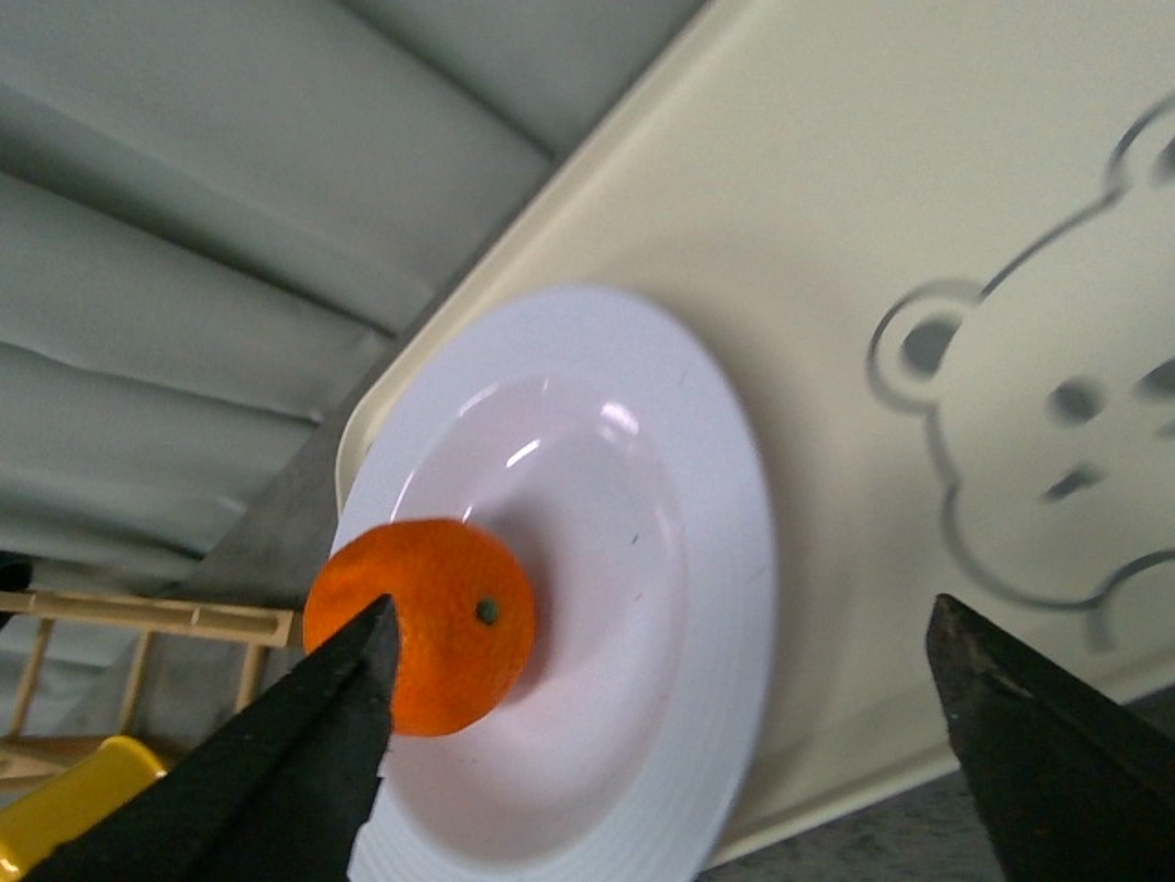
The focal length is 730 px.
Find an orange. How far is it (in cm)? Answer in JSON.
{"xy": [459, 587], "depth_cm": 22.8}
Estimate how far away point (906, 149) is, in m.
0.204
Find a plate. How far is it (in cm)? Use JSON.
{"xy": [573, 427], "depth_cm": 27.6}
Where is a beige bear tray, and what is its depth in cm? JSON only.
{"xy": [900, 206], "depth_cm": 20.0}
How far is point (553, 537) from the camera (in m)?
0.269
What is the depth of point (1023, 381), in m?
0.166
